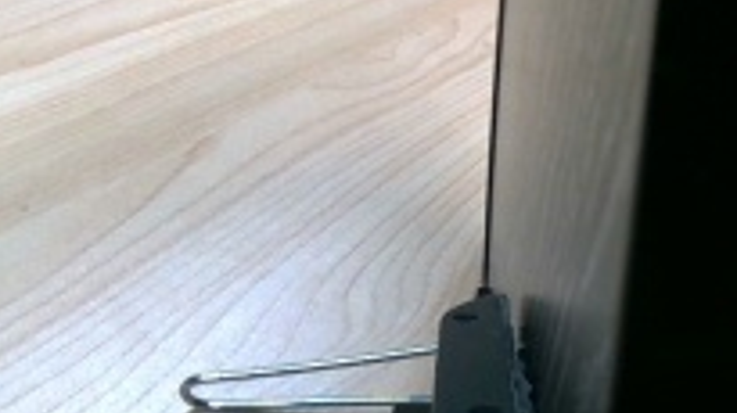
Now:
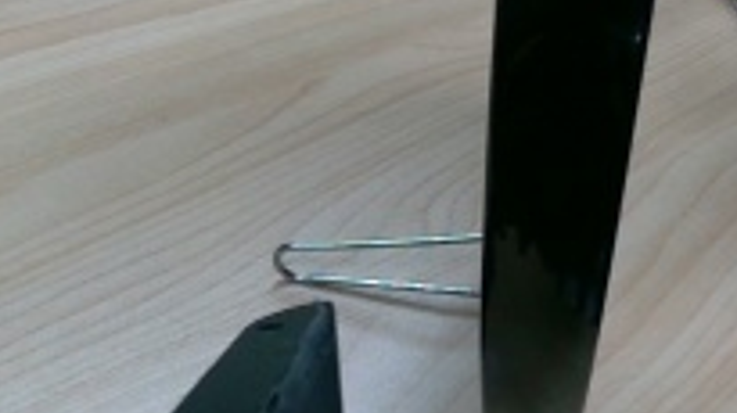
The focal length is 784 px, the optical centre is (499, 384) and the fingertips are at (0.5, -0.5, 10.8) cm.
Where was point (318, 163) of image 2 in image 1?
[217, 248]
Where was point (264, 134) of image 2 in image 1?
[149, 217]
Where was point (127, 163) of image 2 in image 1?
out of view
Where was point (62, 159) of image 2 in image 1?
out of view
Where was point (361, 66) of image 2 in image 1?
[254, 118]
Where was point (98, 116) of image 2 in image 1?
out of view
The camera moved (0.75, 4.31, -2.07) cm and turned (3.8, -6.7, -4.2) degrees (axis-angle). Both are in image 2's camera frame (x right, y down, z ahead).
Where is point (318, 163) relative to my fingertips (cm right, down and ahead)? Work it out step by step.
Match in image 1: (217, 248)
Lens distortion: small
With the camera's turn undone = (217, 248) rotated by (-3.8, 6.7, 4.2) degrees = (327, 289)
Disparity in y = 289 - 163 = 126 px
Pixels from centre = 289 - 384 = -95 px
Depth = (focal length * move down - pixels from centre * move ahead) / disparity = (784 * 4.31 - (-95) * (-2.07)) / 126 = (3379.04 - 196.65) / 126 = 3182.39 / 126 = 25.3 cm
Right of the camera = (x - centre x) * depth / focal length = (318 - 499) * 25.3 / 784 = -5.8 cm
Down from the camera = (y - centre y) * depth / focal length = (163 - 384) * 25.3 / 784 = -7.1 cm
From the fingertips = (right, down, depth) - fingertips = (-5.8, -7.1, 25.3) - (0.5, -0.5, 10.8) = (-6.3, -6.6, 14.5) cm
Would closing now pinch that exact spot? no
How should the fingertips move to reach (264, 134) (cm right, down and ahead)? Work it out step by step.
Match in image 1: (149, 217)
Lens distortion: small
With the camera's turn undone = (149, 217) rotated by (-3.8, 6.7, 4.2) degrees = (268, 256)
Disparity in y = 256 - 134 = 122 px
Pixels from centre = 256 - 384 = -128 px
Depth = (focal length * move down - pixels from centre * move ahead) / disparity = (784 * 4.31 - (-128) * (-2.07)) / 122 = (3379.04 - 264.96) / 122 = 3114.08 / 122 = 25.5 cm
Right of the camera = (x - centre x) * depth / focal length = (264 - 499) * 25.5 / 784 = -7.6 cm
Down from the camera = (y - centre y) * depth / focal length = (134 - 384) * 25.5 / 784 = -8.1 cm
From the fingertips = (right, down, depth) - fingertips = (-7.6, -8.1, 25.5) - (0.5, -0.5, 10.8) = (-8.1, -7.6, 14.7) cm
Would closing now pinch that exact spot? no
